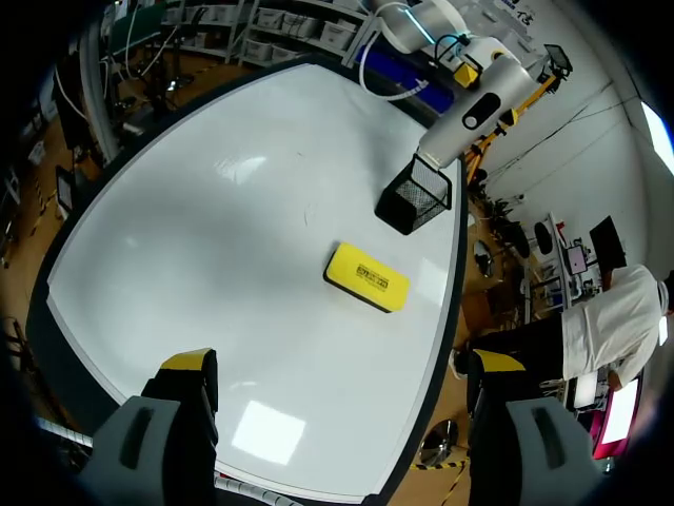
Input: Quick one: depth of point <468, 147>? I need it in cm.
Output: 21.6 centimetres
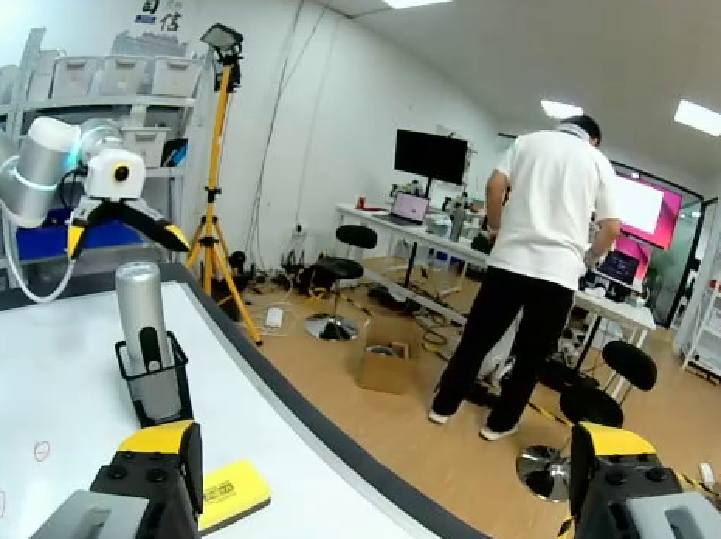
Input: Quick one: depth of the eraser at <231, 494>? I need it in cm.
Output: 23.7 centimetres
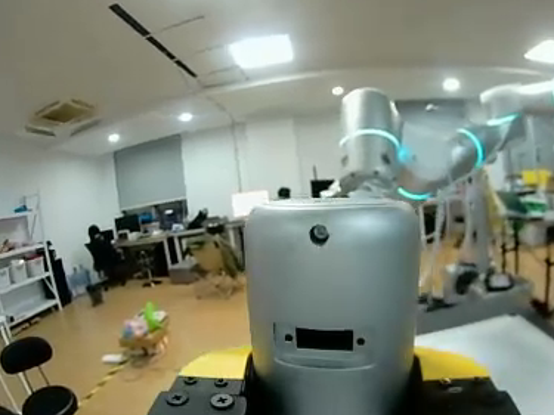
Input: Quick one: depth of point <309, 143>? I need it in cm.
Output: 498.0 centimetres
